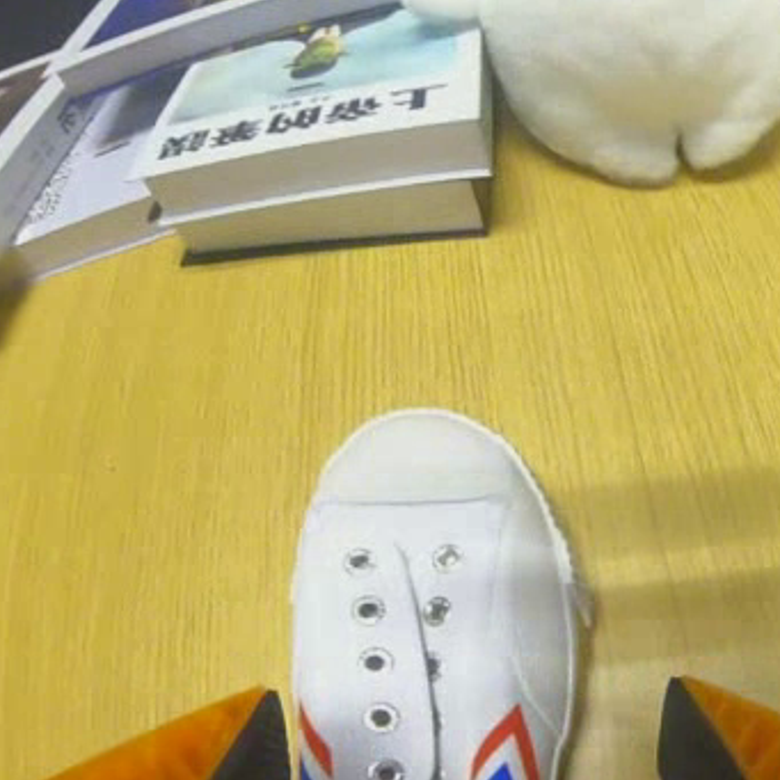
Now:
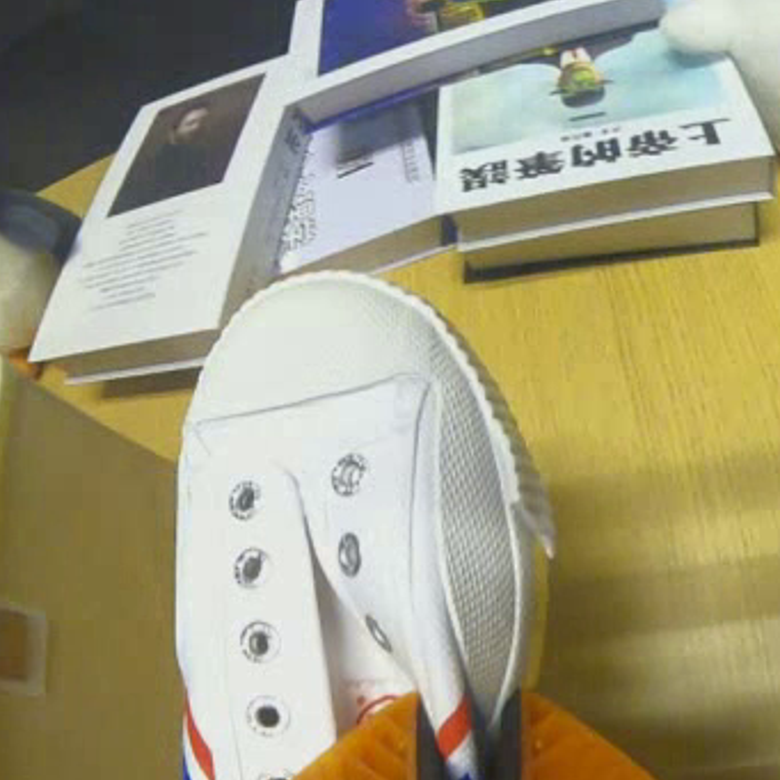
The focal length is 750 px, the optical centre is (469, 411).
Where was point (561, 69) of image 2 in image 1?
[307, 44]
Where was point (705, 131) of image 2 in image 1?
[415, 97]
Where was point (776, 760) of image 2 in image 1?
out of view
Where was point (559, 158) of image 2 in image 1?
[257, 126]
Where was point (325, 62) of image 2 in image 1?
[96, 37]
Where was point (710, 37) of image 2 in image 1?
[454, 3]
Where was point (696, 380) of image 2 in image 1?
[367, 377]
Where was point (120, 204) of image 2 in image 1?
out of view
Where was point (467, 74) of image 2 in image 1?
[221, 50]
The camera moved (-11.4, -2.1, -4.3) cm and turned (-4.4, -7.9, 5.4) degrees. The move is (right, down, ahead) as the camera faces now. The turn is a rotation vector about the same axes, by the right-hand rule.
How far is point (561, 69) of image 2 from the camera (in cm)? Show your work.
Same point in image 1: (307, 44)
Lens distortion: too large to triangulate
Depth by eye ≈ 39.2 cm
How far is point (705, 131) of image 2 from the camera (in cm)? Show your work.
Same point in image 1: (415, 97)
Lens distortion: too large to triangulate
Depth by eye ≈ 33.7 cm
